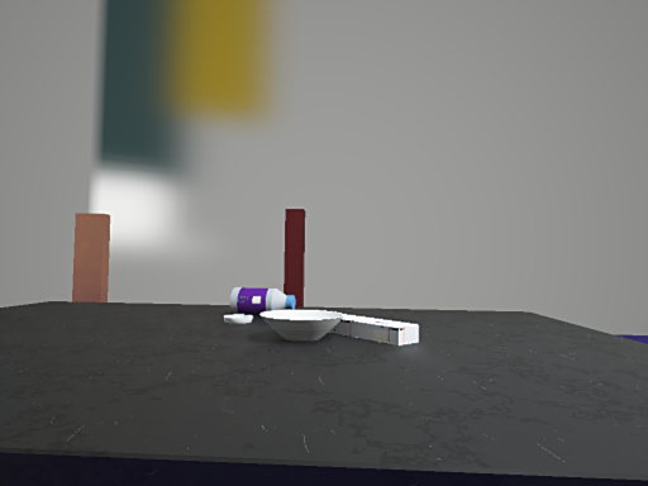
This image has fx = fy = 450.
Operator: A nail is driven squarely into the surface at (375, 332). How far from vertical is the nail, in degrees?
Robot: ~90°
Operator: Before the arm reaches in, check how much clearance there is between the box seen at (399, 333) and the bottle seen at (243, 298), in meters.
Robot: ~0.159 m
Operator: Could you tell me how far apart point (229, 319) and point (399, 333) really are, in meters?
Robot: ~0.338 m
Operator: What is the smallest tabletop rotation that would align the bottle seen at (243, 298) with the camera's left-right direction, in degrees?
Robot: ~10°
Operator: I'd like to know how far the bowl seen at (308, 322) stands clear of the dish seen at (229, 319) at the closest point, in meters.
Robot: ~0.127 m
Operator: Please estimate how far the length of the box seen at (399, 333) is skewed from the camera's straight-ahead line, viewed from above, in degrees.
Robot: ~41°
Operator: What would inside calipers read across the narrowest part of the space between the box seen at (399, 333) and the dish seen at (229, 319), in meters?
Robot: ~0.154 m
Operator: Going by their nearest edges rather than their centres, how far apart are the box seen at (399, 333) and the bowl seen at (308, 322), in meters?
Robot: ~0.012 m
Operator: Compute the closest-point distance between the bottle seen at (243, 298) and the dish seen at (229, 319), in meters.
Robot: ~0.043 m
